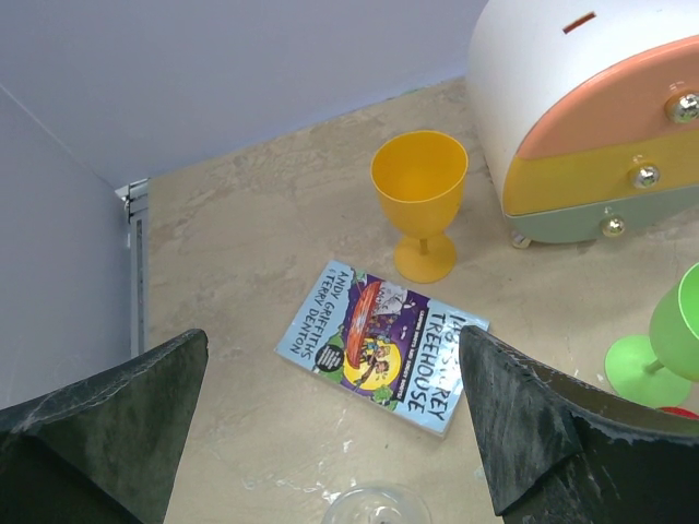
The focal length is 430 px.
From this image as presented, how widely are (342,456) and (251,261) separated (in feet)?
0.883

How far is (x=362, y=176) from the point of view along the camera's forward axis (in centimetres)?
59.5

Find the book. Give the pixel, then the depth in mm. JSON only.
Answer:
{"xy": [381, 348], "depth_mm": 453}

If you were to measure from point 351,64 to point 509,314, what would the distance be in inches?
16.24

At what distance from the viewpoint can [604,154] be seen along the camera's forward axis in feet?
1.135

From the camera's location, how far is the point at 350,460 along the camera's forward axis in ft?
1.400

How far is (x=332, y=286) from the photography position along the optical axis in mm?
499

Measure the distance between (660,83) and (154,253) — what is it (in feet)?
1.946

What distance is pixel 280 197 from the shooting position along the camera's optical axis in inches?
23.78

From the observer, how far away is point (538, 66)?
1.087ft

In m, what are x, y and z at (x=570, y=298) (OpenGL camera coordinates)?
(0.237, -0.036, -0.464)

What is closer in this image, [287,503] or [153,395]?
[153,395]

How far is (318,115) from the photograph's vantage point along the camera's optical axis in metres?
0.666

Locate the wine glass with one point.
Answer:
[377, 505]

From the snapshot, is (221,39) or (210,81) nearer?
(221,39)

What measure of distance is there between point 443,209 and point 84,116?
0.508m

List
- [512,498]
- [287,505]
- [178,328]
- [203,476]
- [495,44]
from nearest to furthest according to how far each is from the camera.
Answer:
[512,498], [495,44], [287,505], [203,476], [178,328]

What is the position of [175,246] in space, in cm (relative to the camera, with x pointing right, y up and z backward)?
(-25.3, 2.8, -59.7)

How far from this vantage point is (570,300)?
0.462m
